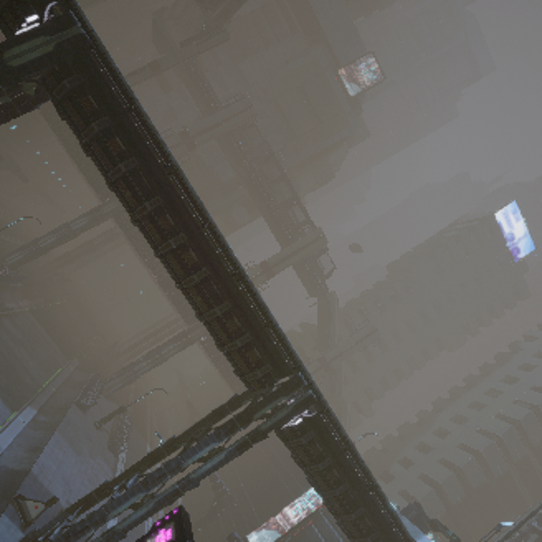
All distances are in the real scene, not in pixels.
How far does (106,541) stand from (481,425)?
2019 inches

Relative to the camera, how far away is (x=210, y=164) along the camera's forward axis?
7594cm

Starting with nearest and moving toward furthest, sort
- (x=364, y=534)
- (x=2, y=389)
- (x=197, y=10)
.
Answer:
(x=364, y=534)
(x=2, y=389)
(x=197, y=10)

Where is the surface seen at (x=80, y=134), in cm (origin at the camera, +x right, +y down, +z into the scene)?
(-581, -406, 1921)

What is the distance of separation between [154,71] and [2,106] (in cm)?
4102

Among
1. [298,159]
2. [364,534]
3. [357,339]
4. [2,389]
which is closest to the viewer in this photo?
[364,534]

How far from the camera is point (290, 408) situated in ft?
65.4

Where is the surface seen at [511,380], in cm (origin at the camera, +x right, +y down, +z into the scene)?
(3204, 1450, 6498)

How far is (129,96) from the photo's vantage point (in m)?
18.9

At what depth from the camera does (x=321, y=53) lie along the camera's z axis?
83603 mm

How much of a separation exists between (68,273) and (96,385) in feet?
141

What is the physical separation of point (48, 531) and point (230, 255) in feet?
39.6

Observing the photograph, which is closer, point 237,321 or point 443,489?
point 237,321

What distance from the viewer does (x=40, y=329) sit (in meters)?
53.7

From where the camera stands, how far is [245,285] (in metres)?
20.1

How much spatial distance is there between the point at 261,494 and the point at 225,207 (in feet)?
159

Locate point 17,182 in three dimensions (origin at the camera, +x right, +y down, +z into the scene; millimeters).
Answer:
(-33701, -10922, 83289)

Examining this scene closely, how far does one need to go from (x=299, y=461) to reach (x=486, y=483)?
144ft

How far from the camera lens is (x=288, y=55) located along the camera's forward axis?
85.7 meters

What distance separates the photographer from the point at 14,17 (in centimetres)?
1884

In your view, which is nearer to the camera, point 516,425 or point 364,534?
point 364,534

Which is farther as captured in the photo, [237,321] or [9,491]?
[9,491]

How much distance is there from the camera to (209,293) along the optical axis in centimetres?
1913
